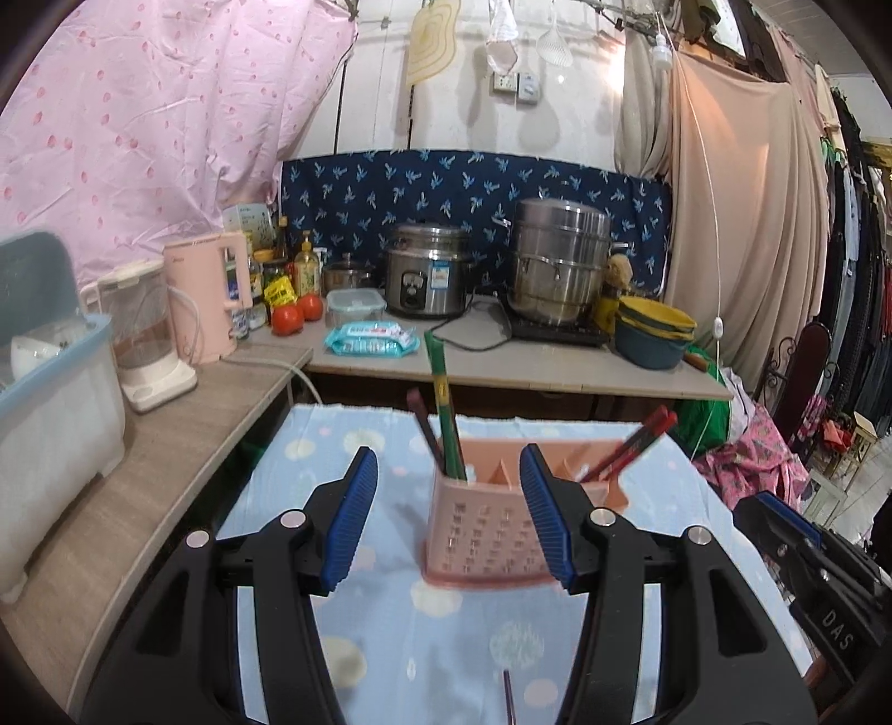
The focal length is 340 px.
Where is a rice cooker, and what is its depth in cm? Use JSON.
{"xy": [428, 257], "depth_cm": 88.0}
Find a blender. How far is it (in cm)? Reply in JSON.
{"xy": [168, 376], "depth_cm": 44.7}
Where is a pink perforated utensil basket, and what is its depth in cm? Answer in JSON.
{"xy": [481, 542], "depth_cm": 25.9}
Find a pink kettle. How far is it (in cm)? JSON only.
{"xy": [193, 262], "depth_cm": 48.4}
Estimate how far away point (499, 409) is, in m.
0.768
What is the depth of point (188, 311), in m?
0.503
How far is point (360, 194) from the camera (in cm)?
107.8
